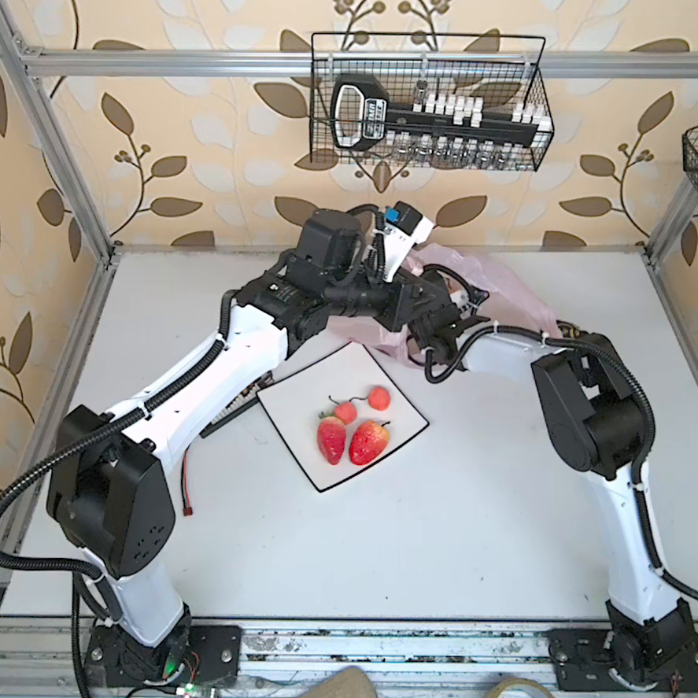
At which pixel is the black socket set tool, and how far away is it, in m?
(363, 115), 0.859 m
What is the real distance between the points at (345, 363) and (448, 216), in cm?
39.7
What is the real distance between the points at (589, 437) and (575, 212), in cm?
71.9
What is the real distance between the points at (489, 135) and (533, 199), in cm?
36.0
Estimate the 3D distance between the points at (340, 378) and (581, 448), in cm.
49.8
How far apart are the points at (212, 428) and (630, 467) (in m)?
0.628
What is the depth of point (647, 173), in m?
1.112
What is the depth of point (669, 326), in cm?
110.6
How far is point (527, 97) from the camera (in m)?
0.969
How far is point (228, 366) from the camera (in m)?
0.530
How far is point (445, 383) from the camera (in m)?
0.760
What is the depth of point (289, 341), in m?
0.588
